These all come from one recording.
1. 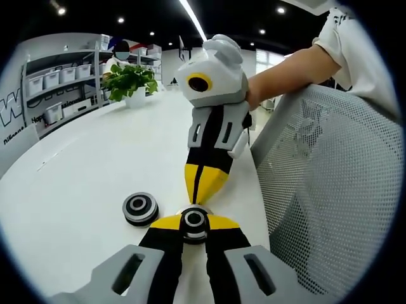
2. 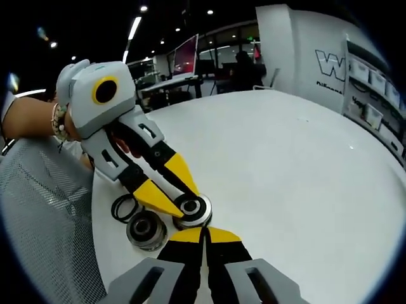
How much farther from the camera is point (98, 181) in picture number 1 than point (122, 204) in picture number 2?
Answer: 2.6 centimetres.
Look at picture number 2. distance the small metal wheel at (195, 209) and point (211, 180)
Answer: 6.4 centimetres.
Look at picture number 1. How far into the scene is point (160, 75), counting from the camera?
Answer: 412.3 centimetres.
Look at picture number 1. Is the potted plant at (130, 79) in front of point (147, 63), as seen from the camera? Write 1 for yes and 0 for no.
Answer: 1
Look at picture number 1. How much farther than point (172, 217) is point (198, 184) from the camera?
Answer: 5.0 centimetres.
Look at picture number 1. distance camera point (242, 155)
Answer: 26.6 centimetres.
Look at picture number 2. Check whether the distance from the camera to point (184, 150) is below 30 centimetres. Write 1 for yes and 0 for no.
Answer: 1
